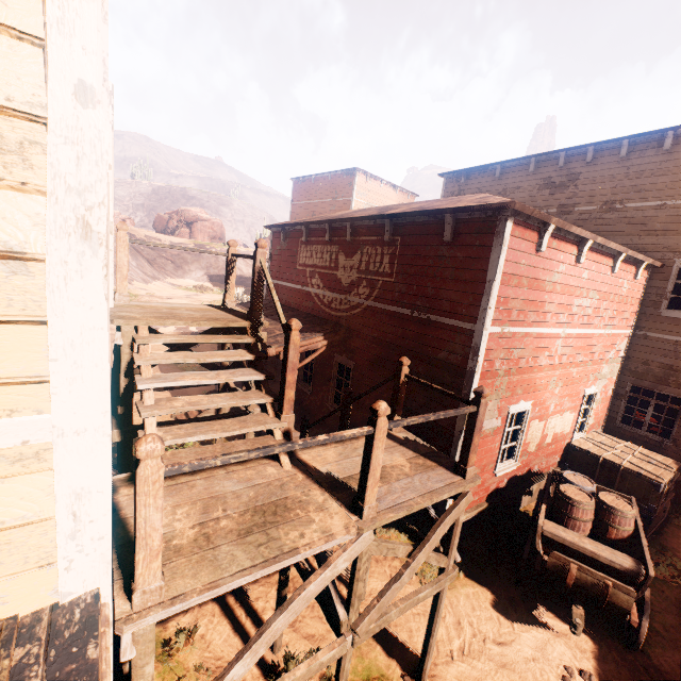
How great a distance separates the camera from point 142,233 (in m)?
44.4

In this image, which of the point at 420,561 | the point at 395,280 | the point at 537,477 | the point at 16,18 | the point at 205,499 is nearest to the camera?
the point at 16,18

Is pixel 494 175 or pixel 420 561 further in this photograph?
pixel 494 175

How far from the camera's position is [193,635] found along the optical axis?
518 centimetres

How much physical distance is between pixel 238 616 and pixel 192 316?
16.3 feet

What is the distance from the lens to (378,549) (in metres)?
3.57

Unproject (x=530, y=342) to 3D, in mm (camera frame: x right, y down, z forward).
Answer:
(4046, 34, 7254)

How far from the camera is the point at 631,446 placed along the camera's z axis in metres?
10.0

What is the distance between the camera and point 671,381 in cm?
1038

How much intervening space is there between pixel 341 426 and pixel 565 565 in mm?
4359

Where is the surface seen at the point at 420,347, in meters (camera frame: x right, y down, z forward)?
(1.74, 0.15, 7.38)

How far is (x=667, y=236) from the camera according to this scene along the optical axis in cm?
1043

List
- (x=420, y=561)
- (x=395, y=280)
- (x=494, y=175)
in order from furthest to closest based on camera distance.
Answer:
1. (x=494, y=175)
2. (x=395, y=280)
3. (x=420, y=561)

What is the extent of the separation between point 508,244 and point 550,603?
687 centimetres

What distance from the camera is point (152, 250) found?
4234 cm

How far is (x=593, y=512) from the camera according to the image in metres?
6.62

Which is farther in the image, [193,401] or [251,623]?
[251,623]

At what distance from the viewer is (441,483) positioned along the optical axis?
4102mm

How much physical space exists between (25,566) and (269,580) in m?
6.14

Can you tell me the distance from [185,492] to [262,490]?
75 cm

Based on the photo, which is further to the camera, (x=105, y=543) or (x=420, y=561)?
(x=420, y=561)

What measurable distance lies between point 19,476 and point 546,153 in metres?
16.7

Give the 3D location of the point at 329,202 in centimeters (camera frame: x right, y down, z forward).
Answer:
(-92, -1137, 2809)
